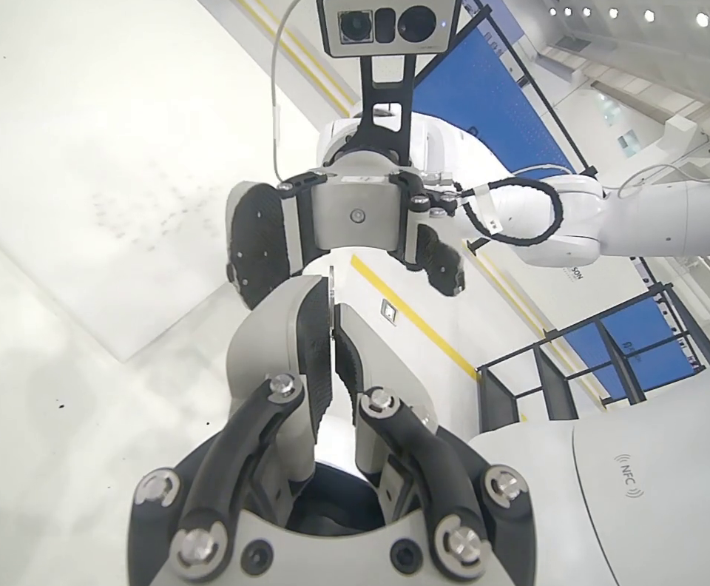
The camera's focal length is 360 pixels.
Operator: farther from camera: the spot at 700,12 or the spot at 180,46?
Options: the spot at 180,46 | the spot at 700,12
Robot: the spot at 700,12
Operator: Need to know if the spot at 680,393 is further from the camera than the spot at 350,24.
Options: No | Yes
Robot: Yes
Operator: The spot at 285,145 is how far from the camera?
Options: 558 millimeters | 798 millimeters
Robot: 558 millimeters
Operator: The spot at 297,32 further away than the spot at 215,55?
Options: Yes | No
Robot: Yes
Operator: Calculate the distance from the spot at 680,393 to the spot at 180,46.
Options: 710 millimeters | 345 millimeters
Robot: 710 millimeters
